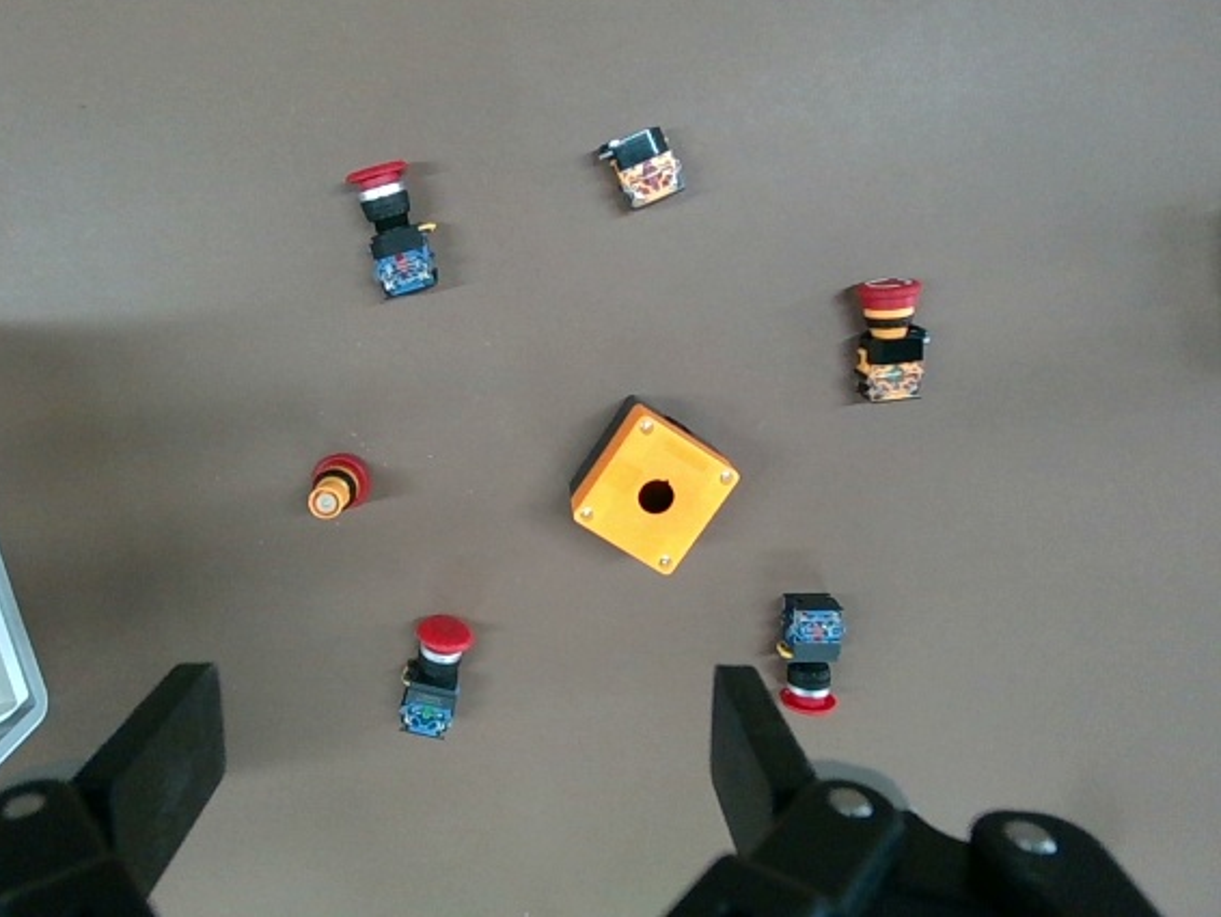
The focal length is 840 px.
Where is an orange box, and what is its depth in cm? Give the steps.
Pixel: (648, 486)
Endpoints: (614, 544), (687, 432)
Span in the image = sqrt((687 - 614)^2 + (544 - 432)^2) = 134 px
Actual span ≈ 8.1 cm
Depth = focal length * actual span / span in the image = 840 * 8.1 / 134 = 50.8 cm
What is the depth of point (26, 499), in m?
0.558
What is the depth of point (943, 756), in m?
0.610
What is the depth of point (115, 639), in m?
0.582
